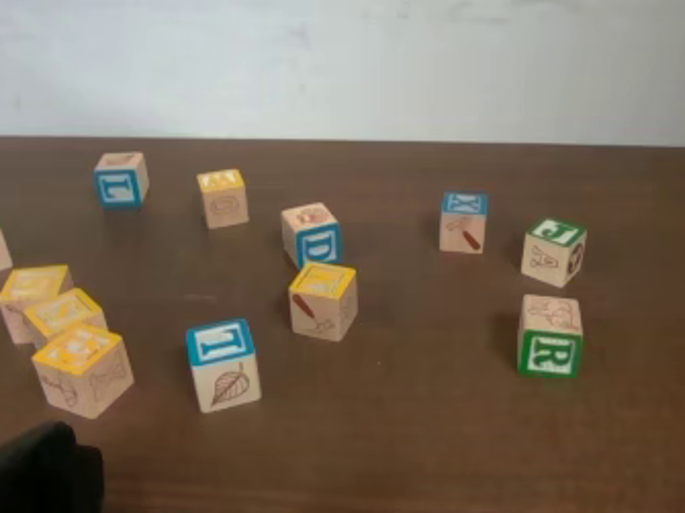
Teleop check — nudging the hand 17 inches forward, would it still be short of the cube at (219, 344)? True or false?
False.
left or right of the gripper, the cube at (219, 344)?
left
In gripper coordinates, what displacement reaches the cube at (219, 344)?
3.7 inches to the left, then 4.7 inches down, then 7.8 inches forward.
